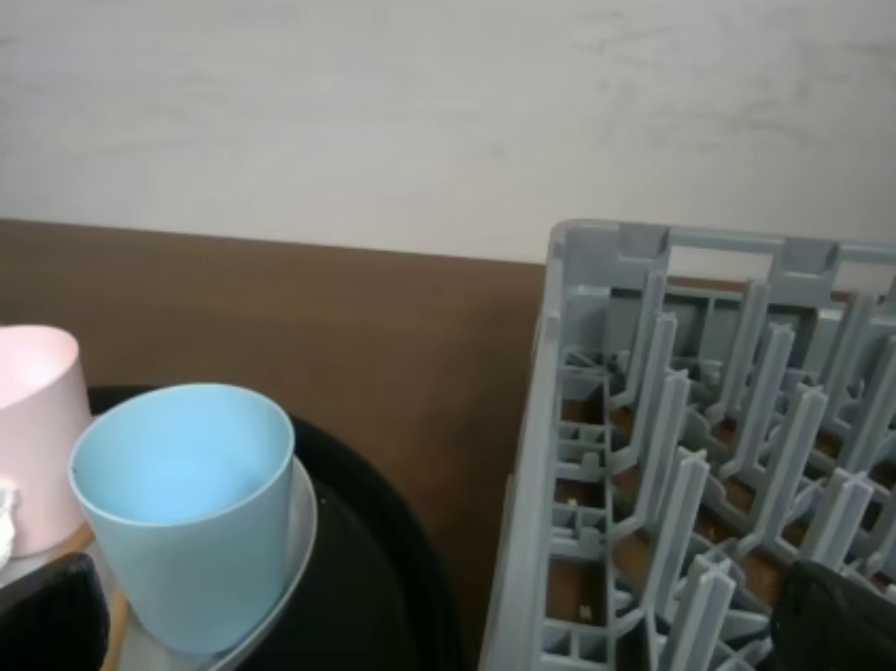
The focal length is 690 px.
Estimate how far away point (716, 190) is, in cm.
56.6
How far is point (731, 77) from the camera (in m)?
0.525
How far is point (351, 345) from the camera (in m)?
0.495
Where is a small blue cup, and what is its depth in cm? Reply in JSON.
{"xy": [183, 459], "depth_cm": 27.8}
